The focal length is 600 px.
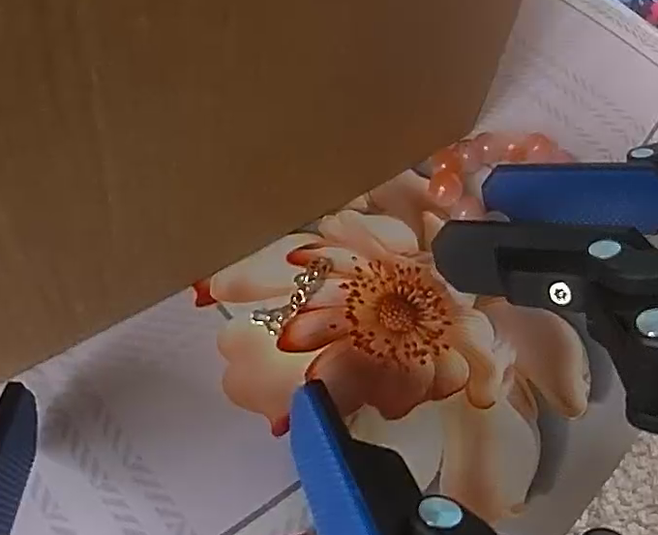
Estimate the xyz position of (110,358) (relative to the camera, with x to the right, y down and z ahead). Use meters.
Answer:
(-0.049, 0.021, 0.127)

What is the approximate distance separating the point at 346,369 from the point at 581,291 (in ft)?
0.183

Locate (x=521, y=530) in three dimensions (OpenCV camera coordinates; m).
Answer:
(0.047, 0.058, 0.122)

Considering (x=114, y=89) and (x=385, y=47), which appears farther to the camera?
(x=385, y=47)

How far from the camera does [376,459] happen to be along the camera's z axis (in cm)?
9.7

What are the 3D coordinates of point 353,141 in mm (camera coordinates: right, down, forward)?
(6, -29, 138)

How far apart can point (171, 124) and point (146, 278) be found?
43mm

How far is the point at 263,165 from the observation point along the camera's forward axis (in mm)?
120

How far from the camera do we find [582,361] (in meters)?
0.148

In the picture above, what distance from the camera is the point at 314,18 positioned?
95 millimetres

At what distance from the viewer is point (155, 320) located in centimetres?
13.4

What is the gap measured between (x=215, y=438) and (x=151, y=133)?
0.066m

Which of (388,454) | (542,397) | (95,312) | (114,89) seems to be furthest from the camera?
(542,397)

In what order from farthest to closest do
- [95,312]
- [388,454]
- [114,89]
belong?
[95,312] > [388,454] > [114,89]

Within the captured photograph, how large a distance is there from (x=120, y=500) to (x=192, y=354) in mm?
37

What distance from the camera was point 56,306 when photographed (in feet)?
0.354

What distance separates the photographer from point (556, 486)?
12.9 cm

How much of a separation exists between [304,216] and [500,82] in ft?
0.331

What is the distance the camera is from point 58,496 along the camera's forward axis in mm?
107

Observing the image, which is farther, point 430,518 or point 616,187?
point 616,187

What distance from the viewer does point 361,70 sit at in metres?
0.117

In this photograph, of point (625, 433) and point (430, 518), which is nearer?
point (430, 518)

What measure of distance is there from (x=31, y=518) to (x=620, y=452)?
141 mm
